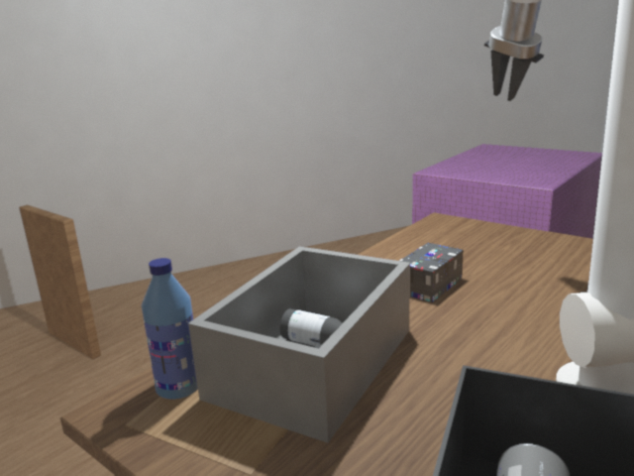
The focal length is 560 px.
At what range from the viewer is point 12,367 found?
2231 mm

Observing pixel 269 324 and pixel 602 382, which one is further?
pixel 269 324

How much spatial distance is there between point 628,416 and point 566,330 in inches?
6.48

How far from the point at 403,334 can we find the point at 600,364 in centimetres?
30.2

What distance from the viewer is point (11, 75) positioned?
2.48 metres

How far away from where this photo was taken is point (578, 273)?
1109 mm

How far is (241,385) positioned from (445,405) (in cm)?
26.9

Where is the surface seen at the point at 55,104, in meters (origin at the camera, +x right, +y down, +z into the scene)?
(-1.237, -0.631, 2.588)

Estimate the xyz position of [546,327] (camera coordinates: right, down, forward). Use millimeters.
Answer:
(369, 145, 919)

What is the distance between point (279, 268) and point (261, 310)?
0.257 feet

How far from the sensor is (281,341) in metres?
0.68

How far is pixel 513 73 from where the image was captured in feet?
3.15

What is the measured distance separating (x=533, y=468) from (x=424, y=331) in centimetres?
38.9

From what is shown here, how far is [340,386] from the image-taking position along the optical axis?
0.69 m

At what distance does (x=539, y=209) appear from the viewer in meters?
1.75

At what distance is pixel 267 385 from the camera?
0.70 m

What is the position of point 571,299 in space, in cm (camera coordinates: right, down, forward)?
(31.0, 7.6, 69.9)

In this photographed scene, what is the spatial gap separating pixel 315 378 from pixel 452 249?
1.727ft

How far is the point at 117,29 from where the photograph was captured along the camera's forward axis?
260.4 centimetres
